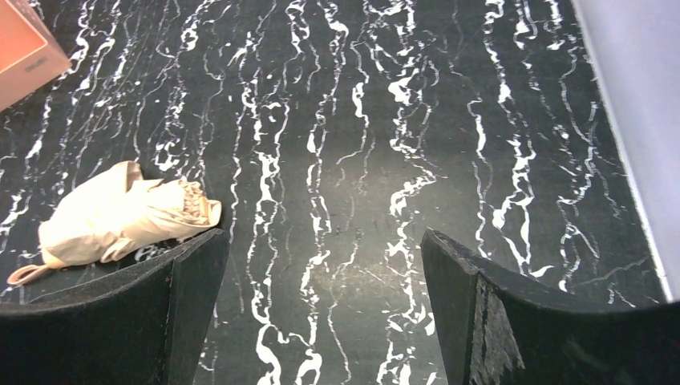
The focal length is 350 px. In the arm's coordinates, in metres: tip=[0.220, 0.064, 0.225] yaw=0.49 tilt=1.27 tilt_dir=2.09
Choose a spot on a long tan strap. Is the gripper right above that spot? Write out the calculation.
Long tan strap: at (26, 273)
Spot straight below the gripper: (354, 297)
Gap right in the image ≈ -0.371 m
Gap up in the image ≈ 0.033 m
Image right, in the arm's axes = (cos(yaw), sin(yaw)) = (cos(0.49), sin(0.49)) = (0.882, 0.471)
Image up, in the arm's axes = (-sin(yaw), cos(yaw)) = (-0.471, 0.882)
Move = gap right · image right + gap up · image up = -0.371 · (0.882, 0.471) + 0.033 · (-0.471, 0.882) = (-0.343, -0.146) m
New position = tip + move = (0.220, 0.064) + (-0.343, -0.146) = (-0.123, -0.082) m
Length of the move = √((-0.343)² + (-0.146)²) = 0.373 m
Lined up (within 0.02 m)? 0.373 ≥ 0.02, so no
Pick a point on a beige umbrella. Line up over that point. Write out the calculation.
Beige umbrella: at (123, 212)
Spot straight below the gripper: (354, 297)
Gap right in the image ≈ -0.223 m
Gap up in the image ≈ 0.078 m
Image right, in the arm's axes = (cos(yaw), sin(yaw)) = (cos(0.49), sin(0.49)) = (0.882, 0.471)
Image up, in the arm's axes = (-sin(yaw), cos(yaw)) = (-0.471, 0.882)
Move = gap right · image right + gap up · image up = -0.223 · (0.882, 0.471) + 0.078 · (-0.471, 0.882) = (-0.233, -0.036) m
New position = tip + move = (0.220, 0.064) + (-0.233, -0.036) = (-0.013, 0.028) m
Length of the move = √((-0.233)² + (-0.036)²) = 0.236 m
Already lined up (within 0.02 m)? 0.236 ≥ 0.02, so no
